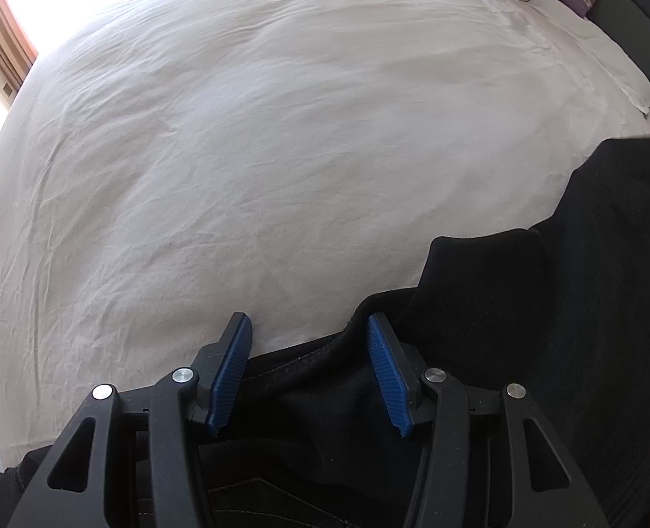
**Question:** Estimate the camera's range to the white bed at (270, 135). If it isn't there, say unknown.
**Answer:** about 5.4 inches

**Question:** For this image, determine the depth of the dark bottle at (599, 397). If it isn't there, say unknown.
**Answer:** unknown

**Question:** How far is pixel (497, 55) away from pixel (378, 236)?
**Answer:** about 11.0 inches

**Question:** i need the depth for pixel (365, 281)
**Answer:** about 4.5 inches

